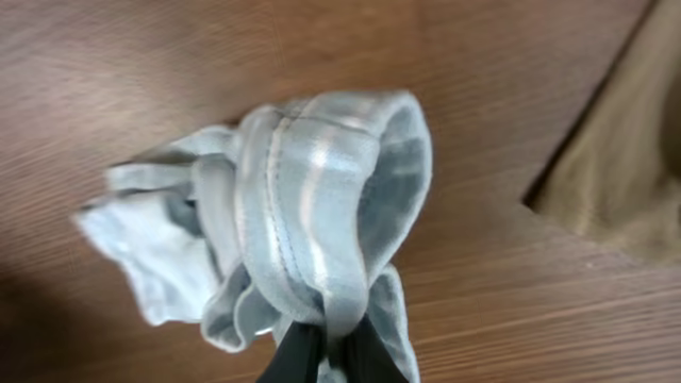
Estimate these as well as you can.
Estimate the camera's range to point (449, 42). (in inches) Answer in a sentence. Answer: Measured from the camera, point (449, 42) is 5.8in away.
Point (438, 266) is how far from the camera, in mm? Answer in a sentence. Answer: Relative to the camera, point (438, 266) sits at a depth of 189mm.
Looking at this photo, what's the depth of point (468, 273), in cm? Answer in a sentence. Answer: In camera coordinates, point (468, 273) has a depth of 18.9cm.
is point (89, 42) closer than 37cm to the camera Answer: Yes
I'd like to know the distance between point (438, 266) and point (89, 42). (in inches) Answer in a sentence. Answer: The segment joining point (438, 266) and point (89, 42) has a length of 8.2in.
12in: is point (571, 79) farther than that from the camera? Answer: No
